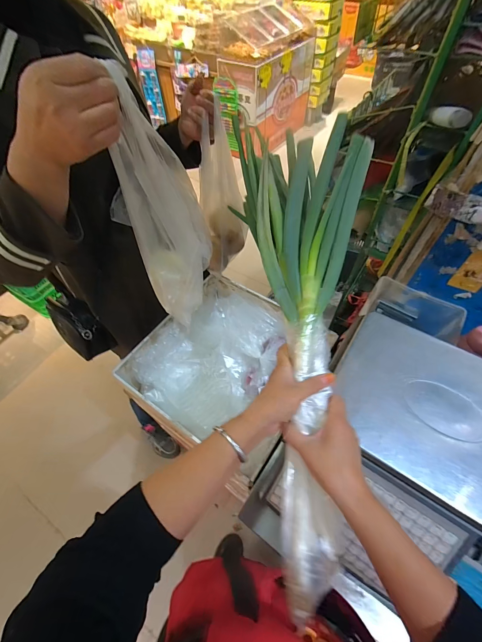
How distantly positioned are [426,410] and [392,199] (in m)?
0.49

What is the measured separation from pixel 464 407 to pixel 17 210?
0.72m

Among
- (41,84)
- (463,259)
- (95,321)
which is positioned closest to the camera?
(41,84)

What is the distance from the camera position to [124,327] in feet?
2.49

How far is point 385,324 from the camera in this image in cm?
53.6

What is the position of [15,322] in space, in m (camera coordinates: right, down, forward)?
(-1.482, 0.010, 1.864)

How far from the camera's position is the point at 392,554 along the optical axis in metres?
0.27

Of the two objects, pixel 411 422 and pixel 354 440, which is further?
pixel 411 422

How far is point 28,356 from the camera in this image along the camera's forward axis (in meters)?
1.90

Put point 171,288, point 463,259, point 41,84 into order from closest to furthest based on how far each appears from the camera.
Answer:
1. point 41,84
2. point 171,288
3. point 463,259

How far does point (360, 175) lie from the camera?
0.39m

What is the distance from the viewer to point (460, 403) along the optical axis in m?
0.47

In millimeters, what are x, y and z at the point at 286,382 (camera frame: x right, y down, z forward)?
(58, 79, 365)

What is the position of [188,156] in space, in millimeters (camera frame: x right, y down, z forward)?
(-135, -422, 727)

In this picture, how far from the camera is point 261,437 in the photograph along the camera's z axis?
34.7cm

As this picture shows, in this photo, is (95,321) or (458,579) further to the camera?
(95,321)

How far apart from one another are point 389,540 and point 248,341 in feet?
1.74

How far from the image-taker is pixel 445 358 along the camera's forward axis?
20.01 inches

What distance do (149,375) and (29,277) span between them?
360 millimetres

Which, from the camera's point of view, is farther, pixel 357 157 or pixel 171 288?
pixel 171 288

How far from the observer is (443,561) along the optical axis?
1.313 feet

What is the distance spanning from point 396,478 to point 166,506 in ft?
1.10

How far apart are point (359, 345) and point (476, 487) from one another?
0.823ft
